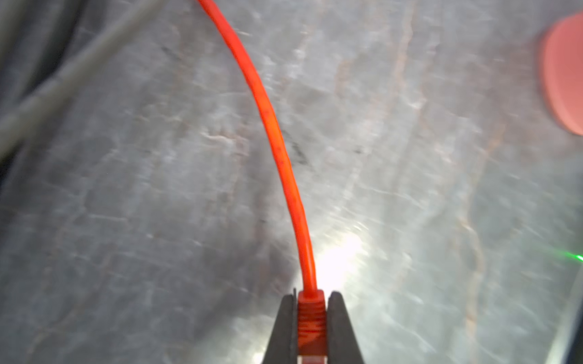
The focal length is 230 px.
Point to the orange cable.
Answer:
(269, 118)

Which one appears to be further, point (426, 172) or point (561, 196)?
point (561, 196)

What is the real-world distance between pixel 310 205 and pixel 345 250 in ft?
0.099

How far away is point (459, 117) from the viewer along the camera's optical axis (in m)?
0.142

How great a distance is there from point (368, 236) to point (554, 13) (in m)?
0.223

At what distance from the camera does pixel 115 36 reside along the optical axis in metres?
0.105

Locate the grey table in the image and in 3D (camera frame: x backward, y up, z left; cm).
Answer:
(400, 188), at (-13.2, -0.4, -6.5)

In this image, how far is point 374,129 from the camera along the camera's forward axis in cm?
13.0

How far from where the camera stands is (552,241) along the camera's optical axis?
0.156m

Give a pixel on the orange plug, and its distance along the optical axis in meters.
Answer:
[311, 326], 0.083 meters

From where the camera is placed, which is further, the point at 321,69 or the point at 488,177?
the point at 488,177

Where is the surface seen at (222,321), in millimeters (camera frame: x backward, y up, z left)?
(-112, -61, 32)

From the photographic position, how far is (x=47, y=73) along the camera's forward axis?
10.0 centimetres

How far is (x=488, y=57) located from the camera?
14.8cm

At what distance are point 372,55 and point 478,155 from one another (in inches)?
3.70

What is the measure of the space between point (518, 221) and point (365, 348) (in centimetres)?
13.4

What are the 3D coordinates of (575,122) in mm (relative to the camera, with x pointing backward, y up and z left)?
(-157, 42, -213)

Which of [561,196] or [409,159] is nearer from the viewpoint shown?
[409,159]

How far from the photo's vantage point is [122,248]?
10.4cm

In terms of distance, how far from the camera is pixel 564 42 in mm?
156
